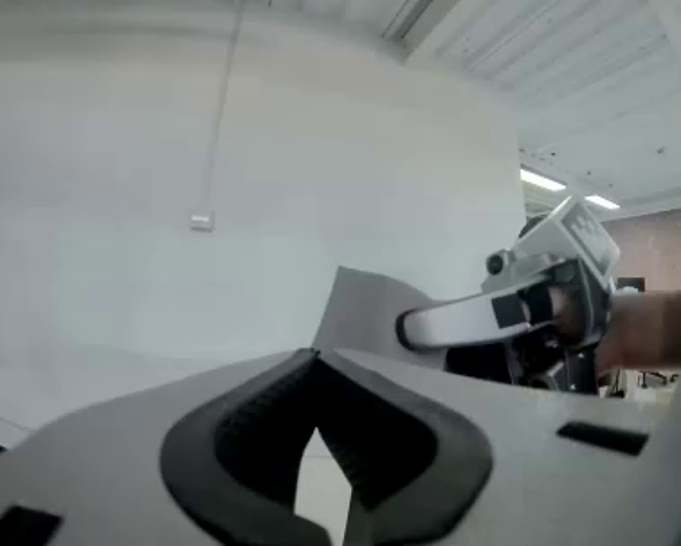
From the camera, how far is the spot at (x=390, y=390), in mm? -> Estimated at 84 mm.
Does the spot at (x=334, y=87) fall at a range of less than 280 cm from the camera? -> yes
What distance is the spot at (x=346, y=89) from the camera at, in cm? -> Approximately 118.7 cm.
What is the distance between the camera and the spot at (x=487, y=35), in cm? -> The depth is 116.1 cm.
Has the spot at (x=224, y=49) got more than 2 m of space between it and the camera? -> no
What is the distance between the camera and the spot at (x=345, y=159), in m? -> 1.211 m from the camera.
